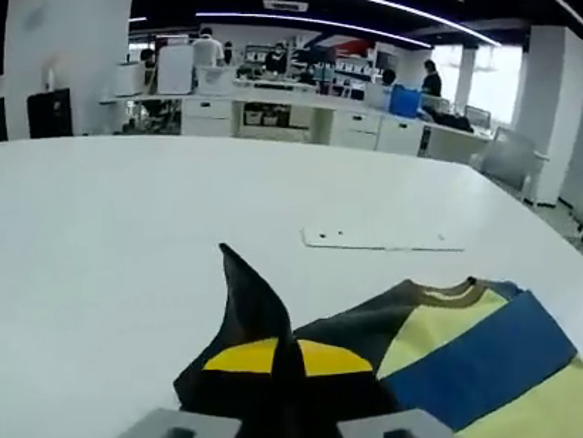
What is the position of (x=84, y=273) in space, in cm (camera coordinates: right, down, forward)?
(-29.0, 7.8, 34.5)

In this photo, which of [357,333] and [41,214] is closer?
[357,333]

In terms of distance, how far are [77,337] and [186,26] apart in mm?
6156

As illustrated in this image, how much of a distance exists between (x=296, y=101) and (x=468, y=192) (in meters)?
1.852

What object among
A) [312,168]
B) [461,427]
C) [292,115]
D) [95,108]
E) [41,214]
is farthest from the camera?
[292,115]

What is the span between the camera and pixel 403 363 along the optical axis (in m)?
0.260

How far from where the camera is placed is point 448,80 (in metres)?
5.249

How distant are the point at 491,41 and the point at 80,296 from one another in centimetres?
621.2

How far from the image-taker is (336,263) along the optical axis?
0.416 metres

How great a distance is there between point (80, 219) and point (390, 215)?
58.8 cm

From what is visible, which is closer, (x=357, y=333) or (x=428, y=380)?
(x=428, y=380)

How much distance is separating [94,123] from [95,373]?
2.676 meters

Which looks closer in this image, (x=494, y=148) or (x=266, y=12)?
(x=494, y=148)

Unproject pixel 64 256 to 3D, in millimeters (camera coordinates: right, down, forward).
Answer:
(-350, 59, 366)

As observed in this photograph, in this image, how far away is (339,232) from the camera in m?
0.489

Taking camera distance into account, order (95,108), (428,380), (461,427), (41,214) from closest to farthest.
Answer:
(461,427) → (428,380) → (41,214) → (95,108)

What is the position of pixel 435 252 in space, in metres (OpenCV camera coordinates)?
(0.242, 0.056, 0.462)

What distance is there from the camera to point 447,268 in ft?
1.389

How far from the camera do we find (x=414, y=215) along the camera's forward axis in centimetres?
57.3

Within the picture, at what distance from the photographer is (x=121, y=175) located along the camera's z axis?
625 mm

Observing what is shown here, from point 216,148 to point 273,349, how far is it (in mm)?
816

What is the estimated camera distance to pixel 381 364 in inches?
10.26

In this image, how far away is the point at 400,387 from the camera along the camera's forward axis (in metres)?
0.237
